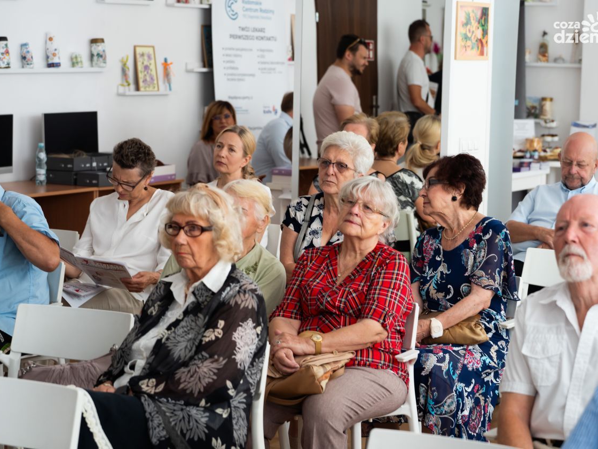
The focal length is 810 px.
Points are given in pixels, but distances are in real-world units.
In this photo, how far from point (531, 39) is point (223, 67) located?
10.6ft

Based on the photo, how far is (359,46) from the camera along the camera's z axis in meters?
7.00

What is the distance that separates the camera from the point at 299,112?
5731 mm

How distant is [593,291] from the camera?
7.21 feet

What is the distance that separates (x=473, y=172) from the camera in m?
3.52

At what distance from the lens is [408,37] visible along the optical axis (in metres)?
7.18

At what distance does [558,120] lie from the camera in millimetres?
8417

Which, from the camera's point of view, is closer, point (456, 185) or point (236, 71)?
point (456, 185)

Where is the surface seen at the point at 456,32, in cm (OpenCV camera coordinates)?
(102, -124, 525)

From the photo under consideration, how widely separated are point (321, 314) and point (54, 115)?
13.2 feet

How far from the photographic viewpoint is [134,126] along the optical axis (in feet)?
24.0

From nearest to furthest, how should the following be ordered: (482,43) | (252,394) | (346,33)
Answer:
(252,394) → (482,43) → (346,33)

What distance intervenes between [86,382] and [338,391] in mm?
897

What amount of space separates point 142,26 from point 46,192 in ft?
7.01

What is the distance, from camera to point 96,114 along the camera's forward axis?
6.68m

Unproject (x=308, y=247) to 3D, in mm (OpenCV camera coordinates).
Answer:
(46, 106, 3788)

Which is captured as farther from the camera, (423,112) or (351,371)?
(423,112)

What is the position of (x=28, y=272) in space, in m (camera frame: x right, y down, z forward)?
(-1.21, 0.22, 3.60)

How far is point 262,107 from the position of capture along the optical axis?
8370 mm

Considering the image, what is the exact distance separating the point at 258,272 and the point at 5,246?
1.18 metres

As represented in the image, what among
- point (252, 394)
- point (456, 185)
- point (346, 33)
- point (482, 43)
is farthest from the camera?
point (346, 33)

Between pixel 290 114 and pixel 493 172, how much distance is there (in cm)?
239
